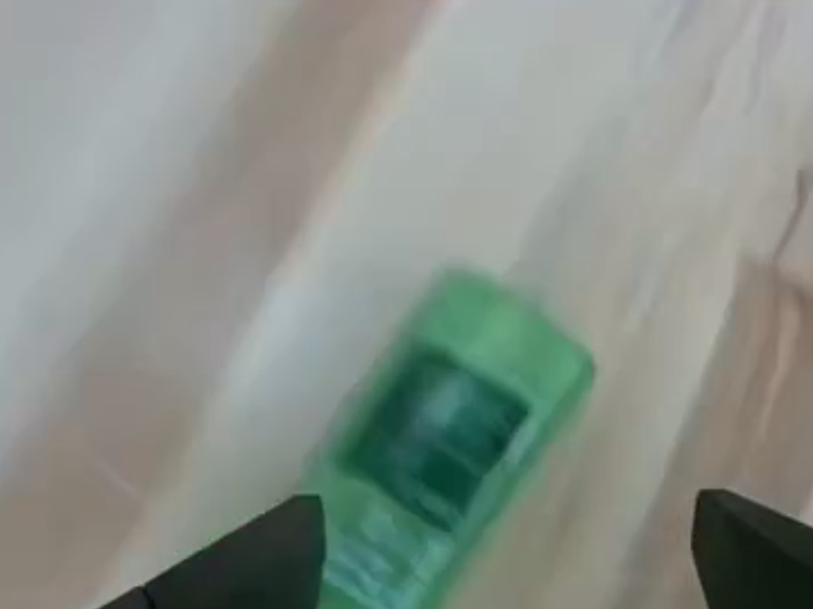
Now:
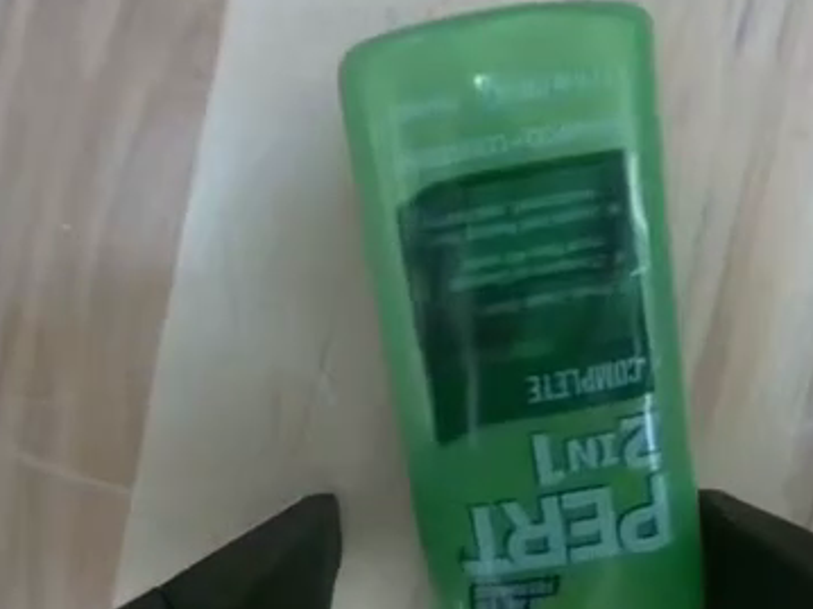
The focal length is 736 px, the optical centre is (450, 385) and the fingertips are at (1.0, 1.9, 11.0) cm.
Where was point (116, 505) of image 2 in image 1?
[135, 506]
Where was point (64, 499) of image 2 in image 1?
[104, 491]
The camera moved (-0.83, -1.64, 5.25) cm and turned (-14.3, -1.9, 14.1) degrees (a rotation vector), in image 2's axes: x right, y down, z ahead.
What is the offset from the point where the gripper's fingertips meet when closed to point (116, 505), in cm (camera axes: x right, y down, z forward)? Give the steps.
Match in image 1: (135, 506)
Lens distortion: small
Without the rotation = (135, 506) rotated by (14.3, 1.9, -14.1) degrees = (185, 390)
Parallax in y = 390 - 505 = -115 px
Pixels from centre = 390 - 385 = 5 px
Depth = (focal length * move down - pixels from centre * move ahead) / parallax = (736 * (-1.64) - 5 * 5.25) / (-115) = (-1207.04 - 26.25) / (-115) = -1233.29 / (-115) = 10.7 cm
Right of the camera = (x - centre x) * depth / focal length = (116 - 450) * 10.7 / 736 = -4.9 cm
Down from the camera = (y - centre y) * depth / focal length = (505 - 385) * 10.7 / 736 = 1.7 cm
Offset = (right, down, depth) - fingertips = (-4.9, 1.7, 10.7) - (1.0, 1.9, 11.0) = (-5.9, -0.2, -0.3) cm
Would the fingertips close on that exact spot? no
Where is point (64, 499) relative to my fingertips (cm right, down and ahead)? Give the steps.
Match in image 1: (104, 491)
Lens distortion: small
Without the rotation = (104, 491) rotated by (14.3, 1.9, -14.1) degrees = (152, 384)
Parallax in y = 384 - 499 = -115 px
Pixels from centre = 384 - 385 = -1 px
Depth = (focal length * move down - pixels from centre * move ahead) / parallax = (736 * (-1.64) - (-1) * 5.25) / (-115) = (-1207.04 - (-5.25)) / (-115) = -1201.79 / (-115) = 10.5 cm
Right of the camera = (x - centre x) * depth / focal length = (64 - 450) * 10.5 / 736 = -5.5 cm
Down from the camera = (y - centre y) * depth / focal length = (499 - 385) * 10.5 / 736 = 1.6 cm
Offset = (right, down, depth) - fingertips = (-5.5, 1.6, 10.5) - (1.0, 1.9, 11.0) = (-6.5, -0.3, -0.5) cm
Would the fingertips close on that exact spot? no
